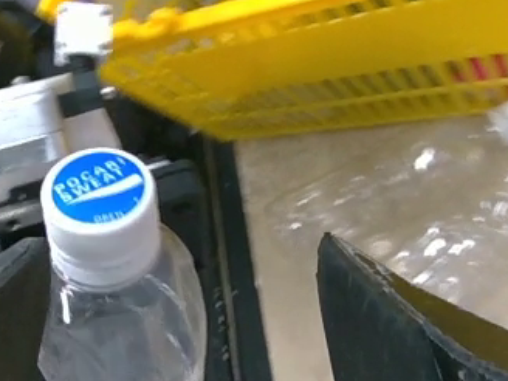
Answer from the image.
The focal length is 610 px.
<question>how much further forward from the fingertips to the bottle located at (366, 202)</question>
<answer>23.4 cm</answer>
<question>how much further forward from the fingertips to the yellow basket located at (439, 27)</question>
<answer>22.3 cm</answer>
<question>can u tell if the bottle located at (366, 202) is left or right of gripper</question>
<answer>right</answer>
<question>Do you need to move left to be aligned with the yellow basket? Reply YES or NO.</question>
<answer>NO</answer>
